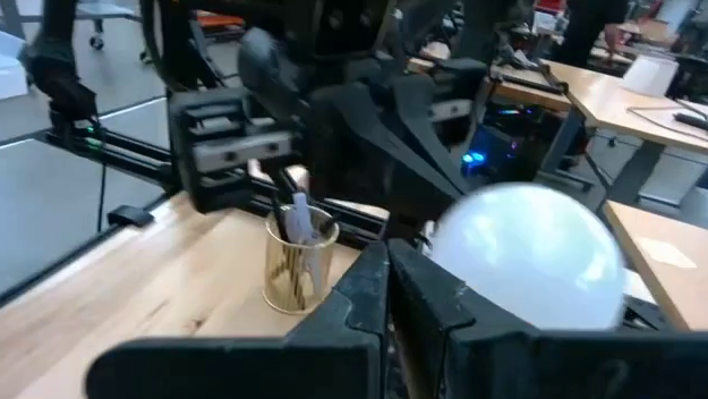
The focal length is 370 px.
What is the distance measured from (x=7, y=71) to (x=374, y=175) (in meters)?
2.98

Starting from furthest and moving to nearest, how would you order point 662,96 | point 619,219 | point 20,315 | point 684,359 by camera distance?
point 662,96 → point 619,219 → point 20,315 → point 684,359

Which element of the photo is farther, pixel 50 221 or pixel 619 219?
pixel 50 221

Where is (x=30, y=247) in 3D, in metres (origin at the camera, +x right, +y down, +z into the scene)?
(-1.256, 0.187, 1.395)

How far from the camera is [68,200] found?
1.67m

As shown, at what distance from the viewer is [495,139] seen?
2.26m

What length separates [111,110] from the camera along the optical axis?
7.788 feet

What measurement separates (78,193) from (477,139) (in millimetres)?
2223

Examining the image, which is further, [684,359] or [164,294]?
[164,294]

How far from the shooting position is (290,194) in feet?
1.65

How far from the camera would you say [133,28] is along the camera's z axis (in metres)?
3.50

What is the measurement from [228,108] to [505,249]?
127 millimetres

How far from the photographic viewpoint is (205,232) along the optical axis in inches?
20.14

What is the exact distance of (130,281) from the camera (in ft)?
1.36

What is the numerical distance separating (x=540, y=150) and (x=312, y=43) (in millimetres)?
2532

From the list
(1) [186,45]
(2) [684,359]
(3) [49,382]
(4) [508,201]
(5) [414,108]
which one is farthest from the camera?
(1) [186,45]

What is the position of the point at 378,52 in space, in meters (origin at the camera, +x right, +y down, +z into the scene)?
(0.013, -0.079, 0.196)

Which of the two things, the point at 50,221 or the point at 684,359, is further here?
the point at 50,221

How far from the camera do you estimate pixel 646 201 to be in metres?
2.33

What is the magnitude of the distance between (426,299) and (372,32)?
0.16 metres

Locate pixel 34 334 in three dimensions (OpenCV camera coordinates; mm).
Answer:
(-302, 128, 341)

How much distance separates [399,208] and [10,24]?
3473mm

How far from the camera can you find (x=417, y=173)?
0.15m
